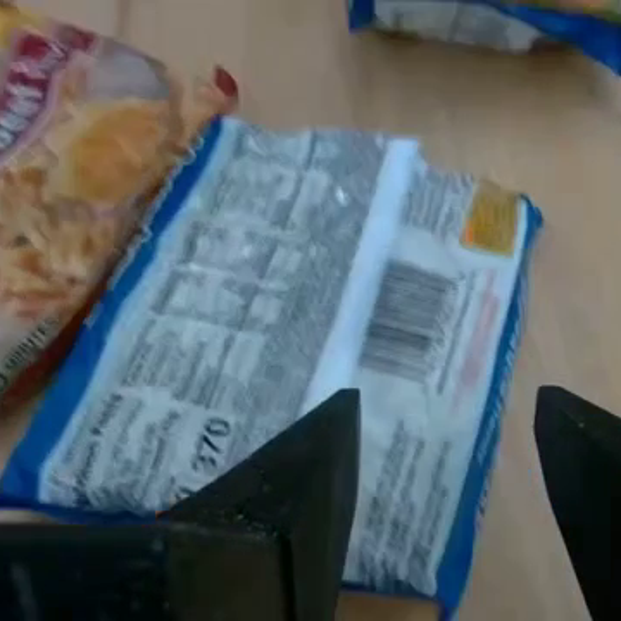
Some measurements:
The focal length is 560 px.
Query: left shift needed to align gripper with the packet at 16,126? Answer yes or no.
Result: Yes.
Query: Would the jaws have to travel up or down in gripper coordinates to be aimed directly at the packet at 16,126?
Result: up
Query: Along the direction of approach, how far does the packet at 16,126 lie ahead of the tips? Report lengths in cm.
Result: 6.4
